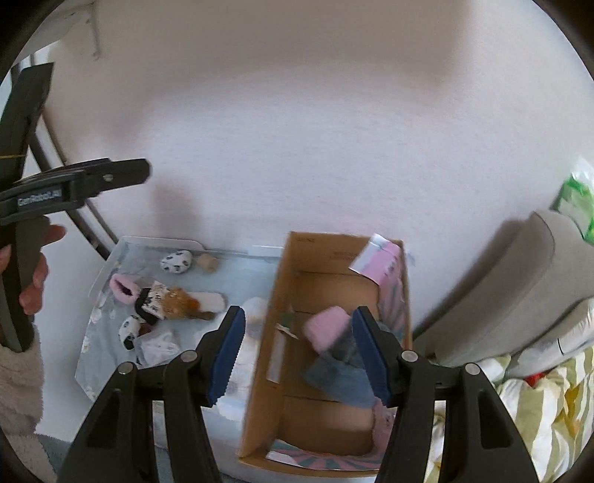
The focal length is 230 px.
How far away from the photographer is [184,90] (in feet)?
0.685

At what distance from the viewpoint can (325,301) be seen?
367mm

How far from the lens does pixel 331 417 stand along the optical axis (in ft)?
0.815

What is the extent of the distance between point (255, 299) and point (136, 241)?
37.8cm

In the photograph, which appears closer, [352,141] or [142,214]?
[352,141]

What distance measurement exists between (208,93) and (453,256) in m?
0.467

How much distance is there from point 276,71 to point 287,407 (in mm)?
418

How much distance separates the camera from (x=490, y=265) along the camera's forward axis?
34.3 centimetres

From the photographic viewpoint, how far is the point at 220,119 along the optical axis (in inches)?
9.45

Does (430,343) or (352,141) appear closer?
(352,141)

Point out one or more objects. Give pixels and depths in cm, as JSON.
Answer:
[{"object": "pink fuzzy slipper", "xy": [124, 288], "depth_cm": 36.1}, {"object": "brown plush toy", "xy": [178, 302], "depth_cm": 34.0}, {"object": "cork", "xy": [207, 263], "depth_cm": 41.0}, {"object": "cardboard box", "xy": [286, 296], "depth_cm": 32.5}, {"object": "pink packet", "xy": [378, 267], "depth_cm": 35.1}, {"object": "light-blue cloth", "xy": [238, 275], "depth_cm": 42.0}]

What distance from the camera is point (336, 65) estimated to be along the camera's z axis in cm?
17.7

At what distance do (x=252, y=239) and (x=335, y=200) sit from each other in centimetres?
17.5

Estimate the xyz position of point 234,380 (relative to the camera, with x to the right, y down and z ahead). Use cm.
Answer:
(-9.3, 19.4, 29.4)

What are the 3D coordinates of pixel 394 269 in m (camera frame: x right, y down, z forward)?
(0.146, 0.026, 0.317)

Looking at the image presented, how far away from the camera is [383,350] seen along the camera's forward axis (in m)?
0.079

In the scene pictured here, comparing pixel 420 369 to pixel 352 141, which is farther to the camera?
pixel 352 141

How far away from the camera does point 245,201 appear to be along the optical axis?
13.53 inches
